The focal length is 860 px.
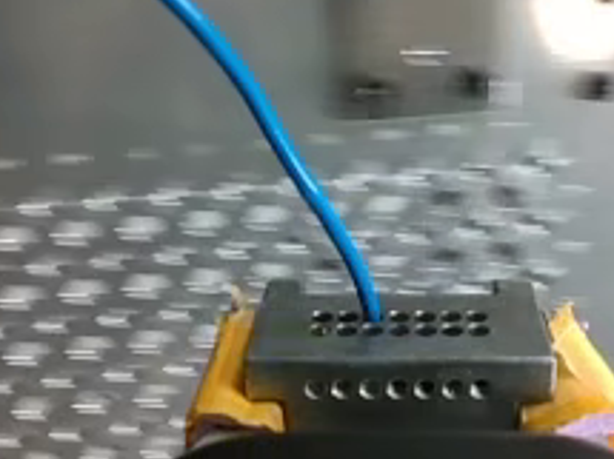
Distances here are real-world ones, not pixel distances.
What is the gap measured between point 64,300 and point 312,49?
115 mm

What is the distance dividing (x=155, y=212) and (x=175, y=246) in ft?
0.04

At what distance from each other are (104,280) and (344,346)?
0.18 metres

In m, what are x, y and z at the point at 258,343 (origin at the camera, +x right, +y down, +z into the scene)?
(-0.007, 0.016, 0.124)

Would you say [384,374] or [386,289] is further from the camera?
[386,289]

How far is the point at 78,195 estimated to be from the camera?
280mm

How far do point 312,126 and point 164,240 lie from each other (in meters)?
0.06

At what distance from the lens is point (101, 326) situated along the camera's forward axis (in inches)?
11.51

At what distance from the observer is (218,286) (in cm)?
28.8

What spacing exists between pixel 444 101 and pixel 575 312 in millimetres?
89

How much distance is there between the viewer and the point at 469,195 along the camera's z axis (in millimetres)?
280

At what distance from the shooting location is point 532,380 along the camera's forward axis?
11.6cm

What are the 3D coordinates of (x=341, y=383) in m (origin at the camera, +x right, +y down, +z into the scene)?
(0.005, 0.022, 0.120)

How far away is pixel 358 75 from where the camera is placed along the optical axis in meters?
0.27

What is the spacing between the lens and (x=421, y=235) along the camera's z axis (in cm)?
28.3

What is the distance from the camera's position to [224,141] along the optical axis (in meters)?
0.28

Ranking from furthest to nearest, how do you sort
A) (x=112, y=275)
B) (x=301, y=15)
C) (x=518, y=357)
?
(x=112, y=275) > (x=301, y=15) > (x=518, y=357)

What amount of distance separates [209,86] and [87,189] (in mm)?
51

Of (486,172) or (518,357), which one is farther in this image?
(486,172)

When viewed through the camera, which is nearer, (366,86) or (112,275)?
(366,86)

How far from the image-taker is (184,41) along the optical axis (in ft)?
0.87

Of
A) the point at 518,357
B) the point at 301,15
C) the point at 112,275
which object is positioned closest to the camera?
the point at 518,357

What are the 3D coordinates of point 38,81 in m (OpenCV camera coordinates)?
(-0.081, -0.045, 0.270)
